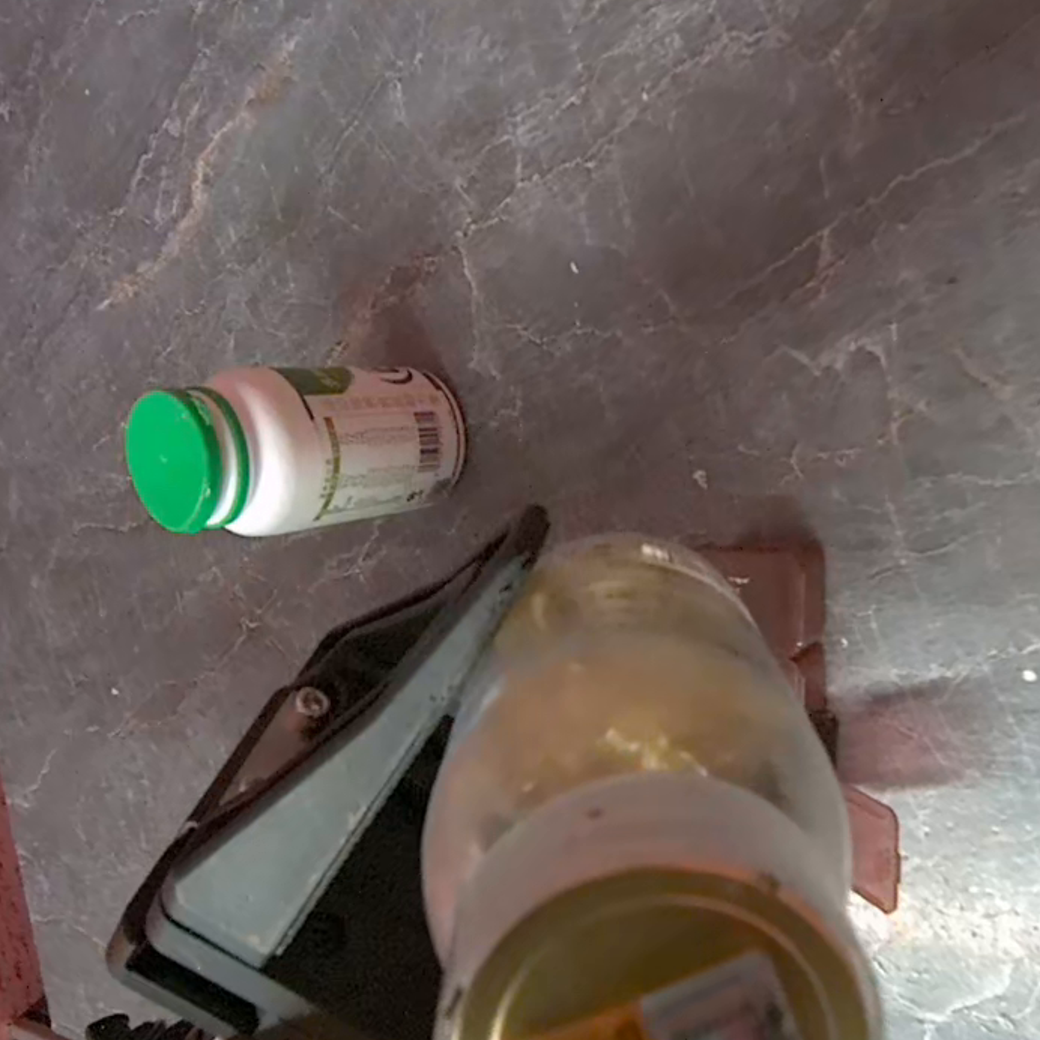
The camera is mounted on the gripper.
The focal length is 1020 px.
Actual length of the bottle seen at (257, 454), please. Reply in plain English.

A ruler laid along the bottle seen at (257, 454) would read about 11.1 cm.

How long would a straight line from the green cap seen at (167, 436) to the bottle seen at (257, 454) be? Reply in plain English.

The vector from the green cap seen at (167, 436) to the bottle seen at (257, 454) has a length of 2.6 cm.

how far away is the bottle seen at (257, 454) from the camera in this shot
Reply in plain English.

The distance from the camera to the bottle seen at (257, 454) is 30.7 cm.

